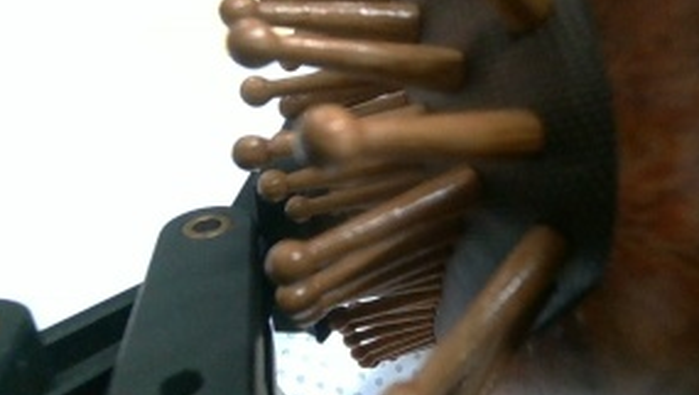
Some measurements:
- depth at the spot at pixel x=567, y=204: 2.3 inches
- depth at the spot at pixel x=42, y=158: 9.1 inches
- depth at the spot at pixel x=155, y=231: 9.2 inches
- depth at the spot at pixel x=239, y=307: 2.7 inches
